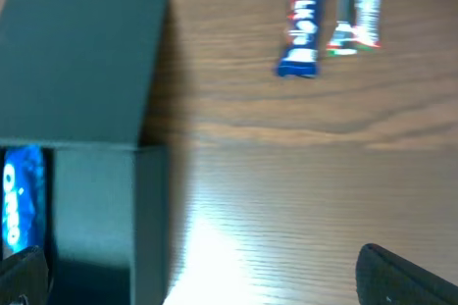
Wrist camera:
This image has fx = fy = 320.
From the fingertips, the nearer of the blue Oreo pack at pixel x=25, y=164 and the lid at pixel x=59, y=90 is the lid.
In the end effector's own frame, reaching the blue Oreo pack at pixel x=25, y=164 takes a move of 191 mm left, 84 mm down and 238 mm forward.
